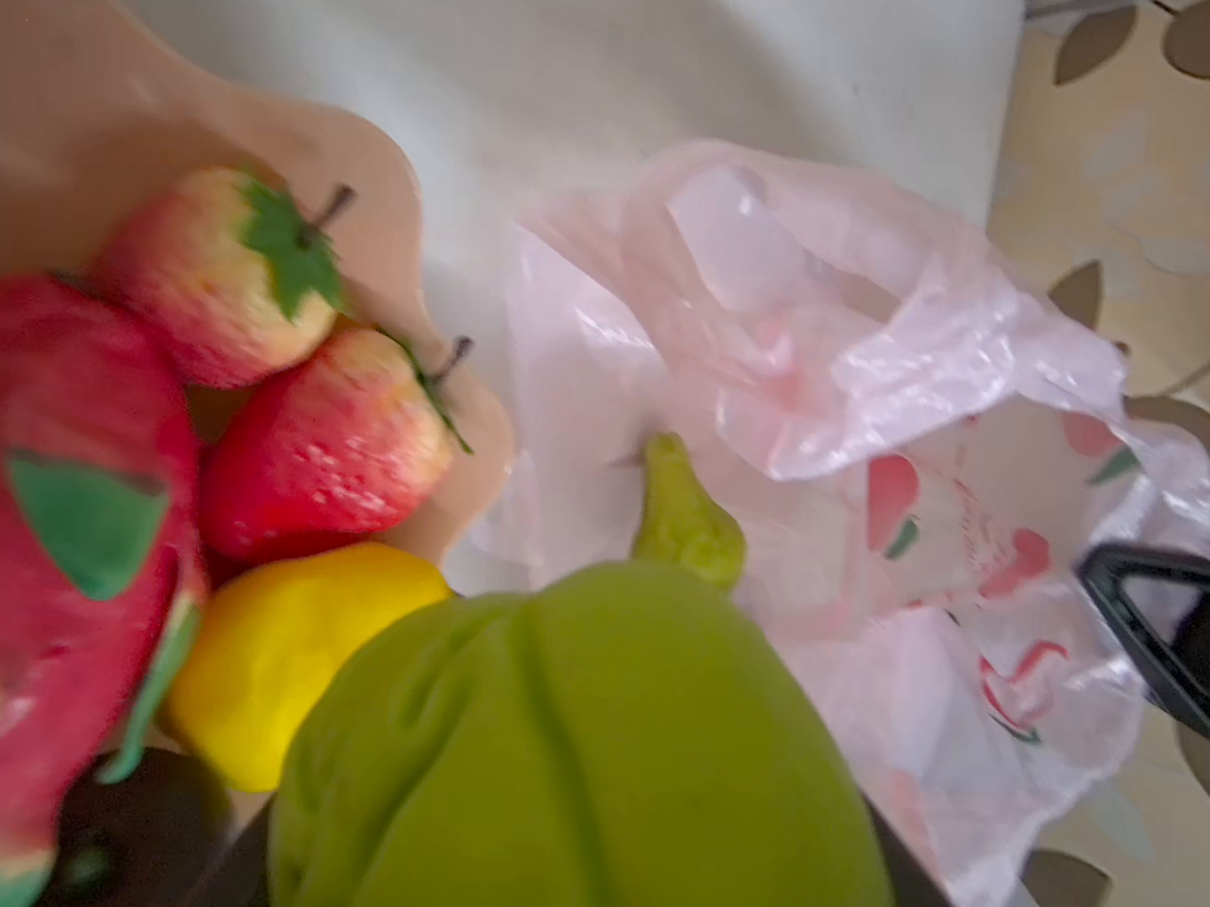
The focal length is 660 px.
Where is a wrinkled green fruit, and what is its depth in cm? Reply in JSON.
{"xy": [567, 810], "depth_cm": 6.1}
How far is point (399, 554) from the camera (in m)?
0.201
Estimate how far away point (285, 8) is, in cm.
22.6
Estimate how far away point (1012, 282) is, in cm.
18.4
